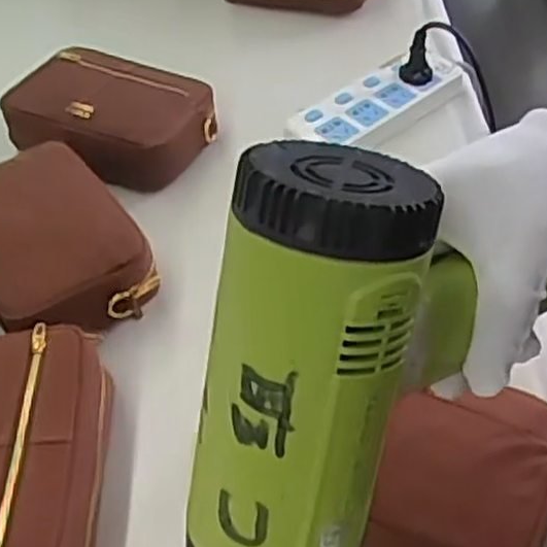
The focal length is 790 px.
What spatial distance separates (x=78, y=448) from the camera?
50.3 centimetres

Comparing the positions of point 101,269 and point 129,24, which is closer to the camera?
point 101,269

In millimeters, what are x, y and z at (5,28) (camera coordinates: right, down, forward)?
(-372, -343, 1109)

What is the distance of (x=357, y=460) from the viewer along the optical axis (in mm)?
273

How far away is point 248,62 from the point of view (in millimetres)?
967

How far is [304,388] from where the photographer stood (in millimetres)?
257

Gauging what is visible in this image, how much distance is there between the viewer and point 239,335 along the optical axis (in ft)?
0.86

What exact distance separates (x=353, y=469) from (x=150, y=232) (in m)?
0.45

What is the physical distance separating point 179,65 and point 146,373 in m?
0.52

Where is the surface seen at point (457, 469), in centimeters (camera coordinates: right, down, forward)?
(10.9, 11.5, 46.5)

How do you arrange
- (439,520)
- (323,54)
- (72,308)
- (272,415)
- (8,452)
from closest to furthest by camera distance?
(272,415) < (439,520) < (8,452) < (72,308) < (323,54)

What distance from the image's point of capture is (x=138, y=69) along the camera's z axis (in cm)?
75.9

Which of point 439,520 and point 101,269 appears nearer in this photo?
point 439,520

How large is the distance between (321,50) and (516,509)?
0.64 m

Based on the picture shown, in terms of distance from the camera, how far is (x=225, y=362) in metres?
0.27

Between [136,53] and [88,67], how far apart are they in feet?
0.77

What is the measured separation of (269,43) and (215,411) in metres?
0.74

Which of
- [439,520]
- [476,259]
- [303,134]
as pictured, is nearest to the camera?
[476,259]

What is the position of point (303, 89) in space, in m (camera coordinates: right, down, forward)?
(0.038, -0.233, 0.980)

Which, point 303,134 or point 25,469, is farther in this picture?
point 303,134

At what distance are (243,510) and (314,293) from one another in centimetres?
8.9

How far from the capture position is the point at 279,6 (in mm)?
910

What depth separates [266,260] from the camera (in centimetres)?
24.7
